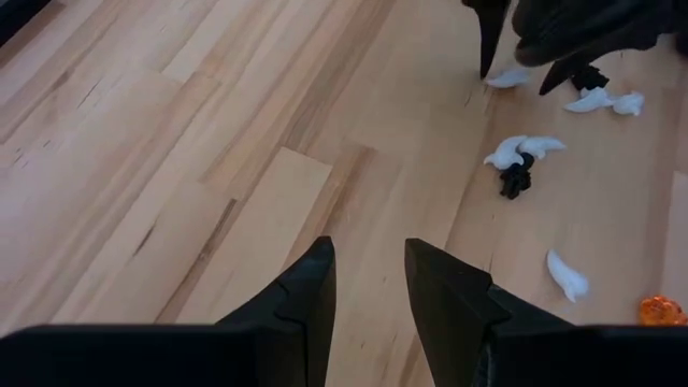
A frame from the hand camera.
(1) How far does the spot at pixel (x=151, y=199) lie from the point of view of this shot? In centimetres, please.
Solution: around 24.2 centimeters
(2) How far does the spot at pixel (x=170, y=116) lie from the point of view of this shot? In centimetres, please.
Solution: around 26.6 centimeters
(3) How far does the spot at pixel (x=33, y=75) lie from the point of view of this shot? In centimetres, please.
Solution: around 27.7 centimeters
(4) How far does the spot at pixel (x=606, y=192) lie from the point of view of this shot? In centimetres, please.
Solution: around 25.1 centimeters
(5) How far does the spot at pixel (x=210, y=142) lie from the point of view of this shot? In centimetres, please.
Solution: around 25.9 centimeters
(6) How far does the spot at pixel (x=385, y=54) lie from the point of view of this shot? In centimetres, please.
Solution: around 29.3 centimeters
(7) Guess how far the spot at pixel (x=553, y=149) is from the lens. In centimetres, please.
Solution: around 26.3 centimeters
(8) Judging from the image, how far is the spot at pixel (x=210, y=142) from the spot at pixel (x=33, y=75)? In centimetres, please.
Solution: around 16.1 centimeters
